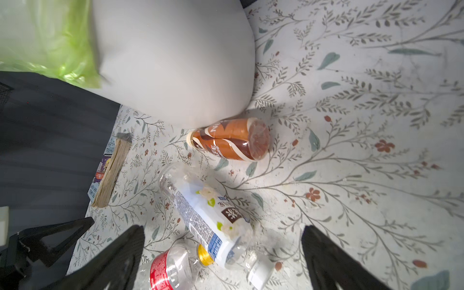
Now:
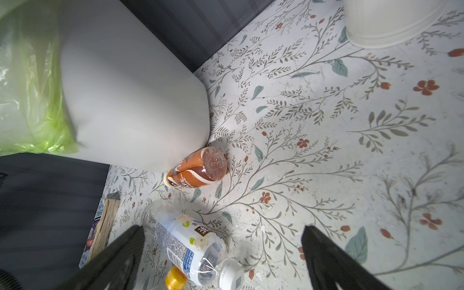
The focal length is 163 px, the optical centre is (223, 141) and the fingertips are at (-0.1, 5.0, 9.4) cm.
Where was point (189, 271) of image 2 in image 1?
[215, 257]
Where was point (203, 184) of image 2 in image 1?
[238, 159]
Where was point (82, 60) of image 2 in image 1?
out of view
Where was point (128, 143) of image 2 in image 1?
[161, 90]
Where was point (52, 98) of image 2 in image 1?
[75, 1]
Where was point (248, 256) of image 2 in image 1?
[278, 247]
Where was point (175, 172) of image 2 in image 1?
[203, 134]
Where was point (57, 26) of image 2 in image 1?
out of view
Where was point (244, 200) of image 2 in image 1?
[283, 188]
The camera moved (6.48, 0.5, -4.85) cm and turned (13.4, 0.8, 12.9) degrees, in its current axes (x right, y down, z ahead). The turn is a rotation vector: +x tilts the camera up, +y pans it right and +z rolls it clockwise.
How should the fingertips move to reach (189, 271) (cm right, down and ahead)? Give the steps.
Same point in image 1: (215, 257)
Lens distortion: small
Corrected for the turn = (215, 257) rotated by (-13.4, -0.8, -12.9) degrees = (248, 326)
Disparity in x = 248 - 189 = 59 px
Pixels from centre = 248 - 223 = 25 px
Depth = (focal length * move right - pixels from centre * move ahead) / disparity = (163 * 6.48 - 25 * (-4.85)) / 59 = (1056.24 - (-121.25)) / 59 = 1177.49 / 59 = 20.0 cm
Right of the camera ≈ -4.2 cm
Down from the camera ≈ 14.9 cm
Offset = (right, down, depth) - fingertips = (-4.2, 14.9, 20.0) - (-0.1, 5.0, 9.4) = (-4.1, 9.9, 10.6) cm
Is that point where the fingertips would close? no
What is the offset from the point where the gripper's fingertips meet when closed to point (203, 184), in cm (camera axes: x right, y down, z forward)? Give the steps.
Same point in image 1: (238, 159)
Lens distortion: small
Corrected for the turn = (238, 159) rotated by (-13.4, -0.8, -12.9) degrees = (245, 195)
Disparity in x = 245 - 203 = 42 px
Pixels from centre = 245 - 223 = 22 px
Depth = (focal length * move right - pixels from centre * move ahead) / disparity = (163 * 6.48 - 22 * (-4.85)) / 42 = (1056.24 - (-106.7)) / 42 = 1162.94 / 42 = 27.7 cm
Right of the camera ≈ -3.5 cm
Down from the camera ≈ 6.8 cm
Offset = (right, down, depth) - fingertips = (-3.5, 6.8, 27.7) - (-0.1, 5.0, 9.4) = (-3.4, 1.8, 18.3) cm
Is that point where the fingertips would close? no
